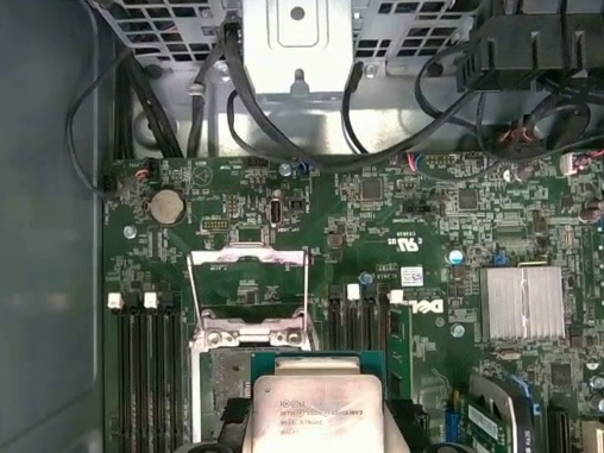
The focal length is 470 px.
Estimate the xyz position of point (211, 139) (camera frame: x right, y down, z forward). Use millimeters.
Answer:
(-58, -55, 301)

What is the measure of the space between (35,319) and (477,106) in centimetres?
26.9

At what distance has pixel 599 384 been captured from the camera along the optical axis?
0.920ft

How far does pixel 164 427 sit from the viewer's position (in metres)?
0.27

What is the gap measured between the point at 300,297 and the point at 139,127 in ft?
0.49

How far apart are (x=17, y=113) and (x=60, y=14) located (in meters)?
0.07

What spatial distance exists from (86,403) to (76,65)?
18.6 centimetres

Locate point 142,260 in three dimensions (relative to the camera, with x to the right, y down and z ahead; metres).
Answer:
(-0.096, 0.021, 0.280)

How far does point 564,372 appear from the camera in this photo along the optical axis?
28.0 centimetres

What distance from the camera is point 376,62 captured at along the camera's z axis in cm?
30.4

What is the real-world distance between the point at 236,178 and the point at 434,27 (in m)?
0.14

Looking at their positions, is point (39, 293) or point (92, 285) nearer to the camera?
point (39, 293)

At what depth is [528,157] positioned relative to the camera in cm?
28.5

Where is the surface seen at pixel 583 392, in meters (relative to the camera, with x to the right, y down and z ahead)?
(0.168, 0.099, 0.281)

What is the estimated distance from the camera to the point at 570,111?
286 millimetres

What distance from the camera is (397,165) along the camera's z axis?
0.944 ft

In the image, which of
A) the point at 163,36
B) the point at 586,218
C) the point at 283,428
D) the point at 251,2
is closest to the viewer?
the point at 283,428

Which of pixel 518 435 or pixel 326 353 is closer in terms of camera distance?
pixel 326 353

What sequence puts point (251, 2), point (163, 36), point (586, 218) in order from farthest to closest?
point (586, 218), point (163, 36), point (251, 2)

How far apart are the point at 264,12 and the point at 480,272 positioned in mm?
188

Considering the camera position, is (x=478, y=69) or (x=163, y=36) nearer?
(x=478, y=69)

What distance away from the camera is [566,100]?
0.889ft

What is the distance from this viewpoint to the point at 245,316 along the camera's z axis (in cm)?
27.9
